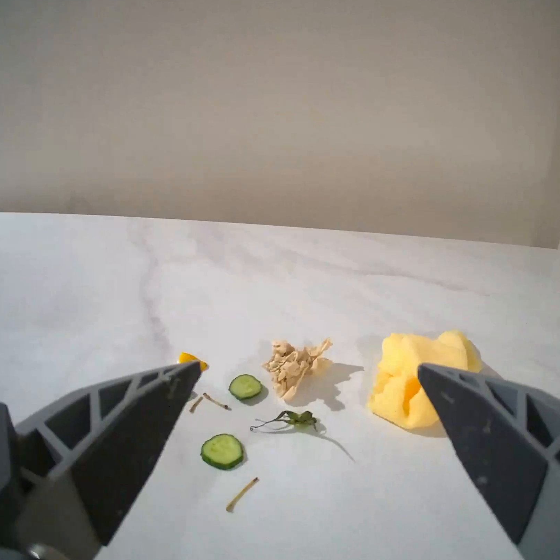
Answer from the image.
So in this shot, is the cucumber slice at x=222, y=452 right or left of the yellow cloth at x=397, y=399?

left

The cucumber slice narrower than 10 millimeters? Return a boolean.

false

